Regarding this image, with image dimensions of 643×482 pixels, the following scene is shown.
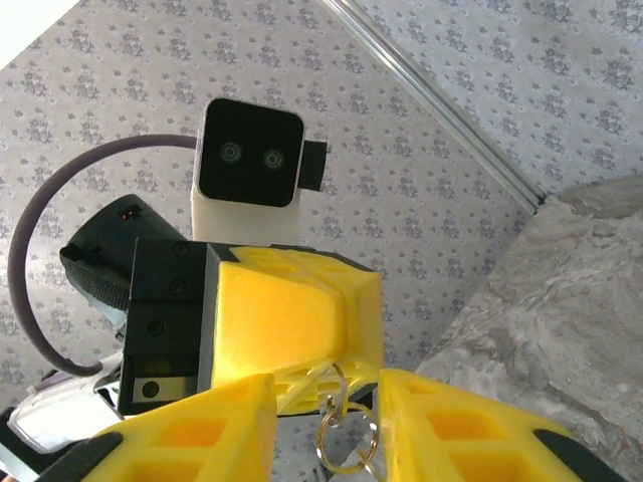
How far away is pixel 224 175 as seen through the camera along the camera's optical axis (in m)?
0.162

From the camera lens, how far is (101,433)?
6.6cm

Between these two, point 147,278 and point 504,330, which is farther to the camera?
point 504,330

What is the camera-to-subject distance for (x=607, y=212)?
0.623 m

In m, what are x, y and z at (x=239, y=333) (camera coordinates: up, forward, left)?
(-0.024, 0.100, 0.021)

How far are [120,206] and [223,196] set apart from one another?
0.305 ft

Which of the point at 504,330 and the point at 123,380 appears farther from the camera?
the point at 504,330

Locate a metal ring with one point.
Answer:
[347, 442]

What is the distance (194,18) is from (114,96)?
0.724ft

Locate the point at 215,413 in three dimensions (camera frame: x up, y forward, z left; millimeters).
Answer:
(-32, 72, 20)

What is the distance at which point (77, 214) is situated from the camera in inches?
28.13

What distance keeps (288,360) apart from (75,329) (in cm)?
77.0

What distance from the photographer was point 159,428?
67 mm

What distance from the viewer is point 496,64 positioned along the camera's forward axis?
26.69 inches

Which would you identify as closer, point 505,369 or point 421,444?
point 421,444

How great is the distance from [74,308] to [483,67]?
861 mm

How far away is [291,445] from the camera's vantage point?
30.31 inches

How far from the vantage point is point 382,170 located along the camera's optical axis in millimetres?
825
